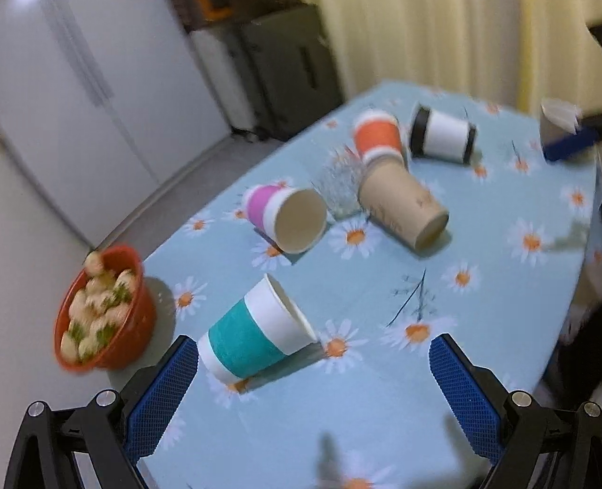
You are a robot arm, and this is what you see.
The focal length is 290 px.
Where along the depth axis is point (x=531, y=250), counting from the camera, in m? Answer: 0.246m from the camera.
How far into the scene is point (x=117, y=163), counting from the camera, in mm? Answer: Point (x=117, y=163) sits about 1216mm away.
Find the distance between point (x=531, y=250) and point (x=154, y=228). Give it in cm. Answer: About 144.1cm apart.
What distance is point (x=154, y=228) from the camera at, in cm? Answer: About 130.6cm from the camera.
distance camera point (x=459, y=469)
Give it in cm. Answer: 15.0cm, roughly.
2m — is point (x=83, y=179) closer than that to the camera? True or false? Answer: True.
